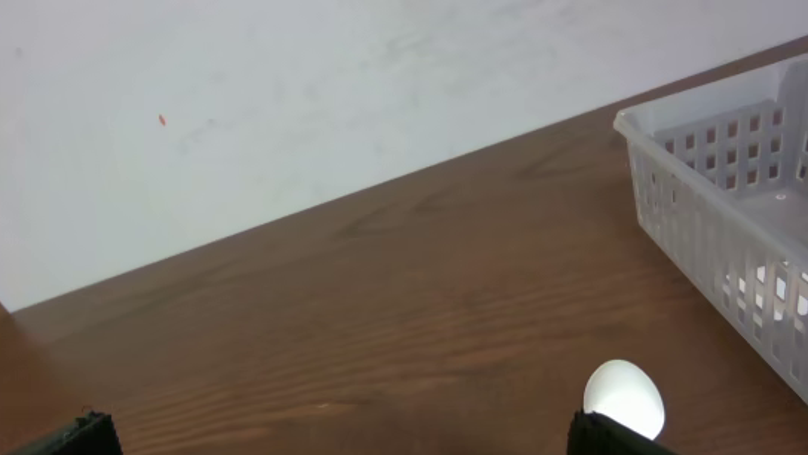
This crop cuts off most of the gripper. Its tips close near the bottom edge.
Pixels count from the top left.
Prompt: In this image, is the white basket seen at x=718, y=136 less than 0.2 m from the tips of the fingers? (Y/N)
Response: N

